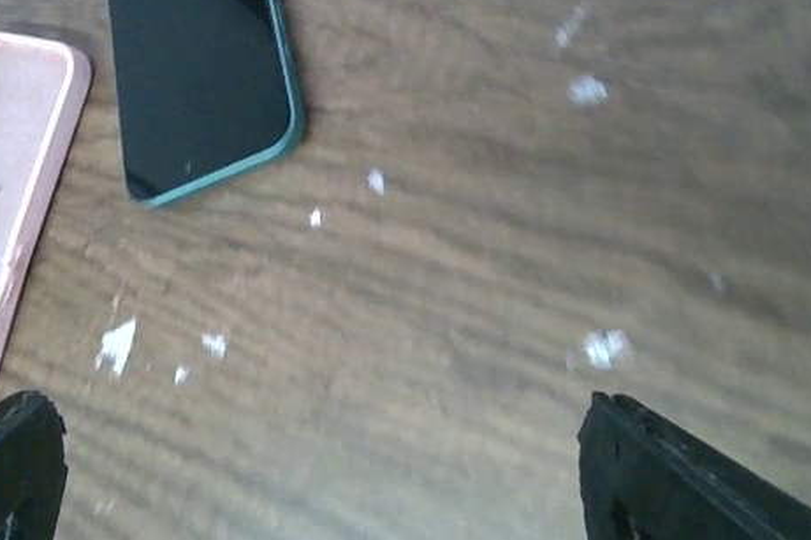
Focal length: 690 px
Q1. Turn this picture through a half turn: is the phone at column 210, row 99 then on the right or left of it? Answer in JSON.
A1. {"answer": "right"}

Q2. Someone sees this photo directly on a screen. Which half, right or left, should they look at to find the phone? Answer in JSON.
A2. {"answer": "left"}

